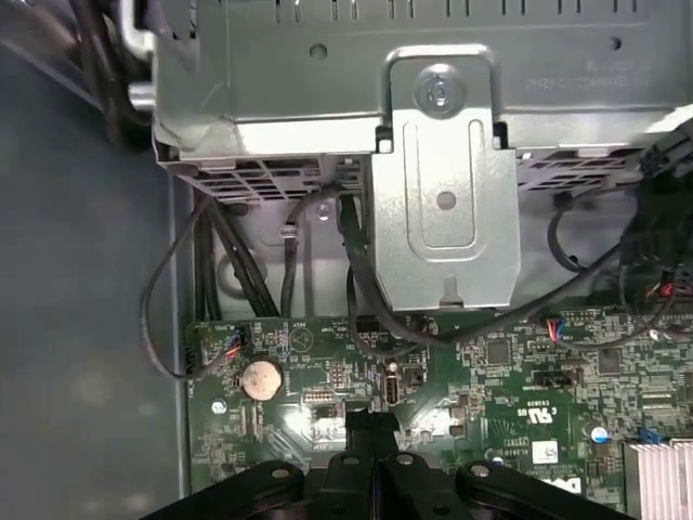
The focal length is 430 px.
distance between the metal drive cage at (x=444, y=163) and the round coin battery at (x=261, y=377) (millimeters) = 141
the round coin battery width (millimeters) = 21
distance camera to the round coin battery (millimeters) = 219
